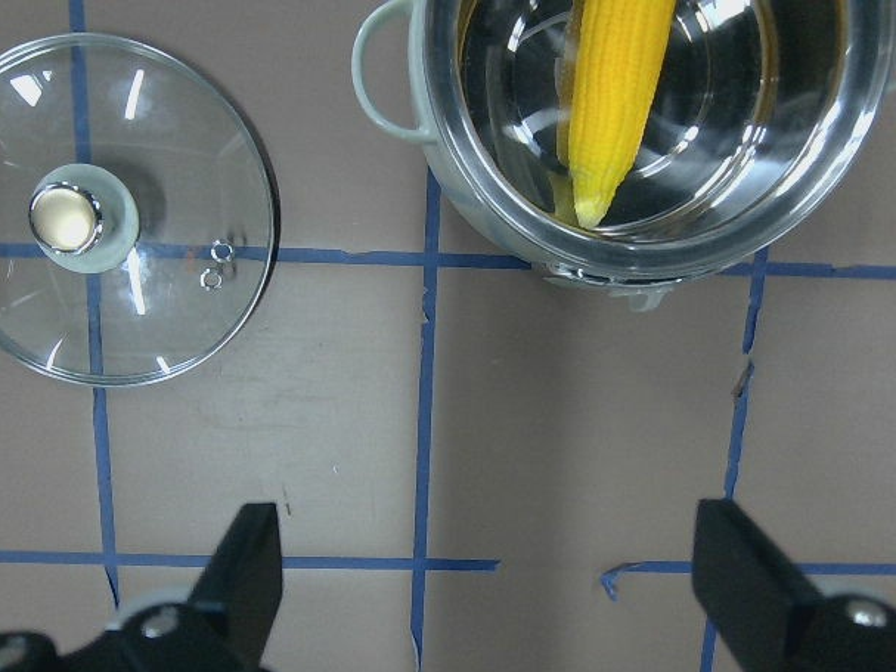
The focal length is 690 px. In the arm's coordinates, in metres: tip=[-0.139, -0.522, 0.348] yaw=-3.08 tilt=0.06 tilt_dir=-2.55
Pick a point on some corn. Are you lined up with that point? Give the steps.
Corn: pixel (619, 43)
Going straight down, the gripper lands at: (437, 322)
Error right in the image ≈ 0.098 m
Error up in the image ≈ 0.164 m
Image right, in the arm's axes = (cos(yaw), sin(yaw)) = (cos(-3.08), sin(-3.08)) = (-0.998, -0.062)
Image up, in the arm's axes = (-sin(yaw), cos(yaw)) = (0.062, -0.998)
Move = error right × image right + error up × image up = 0.098 × (-0.998, -0.062) + 0.164 × (0.062, -0.998) = (-0.088, -0.170) m
Target = tip + move = (-0.139, -0.522) + (-0.088, -0.170) = (-0.227, -0.692) m
Distance to move = √((-0.088)² + (-0.170)²) = 0.191 m
Lined up (within 0.02 m)? 0.191 ≥ 0.02, so no
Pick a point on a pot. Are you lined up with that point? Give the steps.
Pot: pixel (772, 84)
Going straight down, the gripper lands at: (437, 322)
Error right in the image ≈ 0.195 m
Error up in the image ≈ 0.146 m
Image right, in the arm's axes = (cos(yaw), sin(yaw)) = (cos(-3.08), sin(-3.08)) = (-0.998, -0.062)
Image up, in the arm's axes = (-sin(yaw), cos(yaw)) = (0.062, -0.998)
Move = error right × image right + error up × image up = 0.195 × (-0.998, -0.062) + 0.146 × (0.062, -0.998) = (-0.186, -0.158) m
Target = tip + move = (-0.139, -0.522) + (-0.186, -0.158) = (-0.325, -0.680) m
Distance to move = √((-0.186)² + (-0.158)²) = 0.244 m
Lined up (within 0.02 m)? 0.244 ≥ 0.02, so no
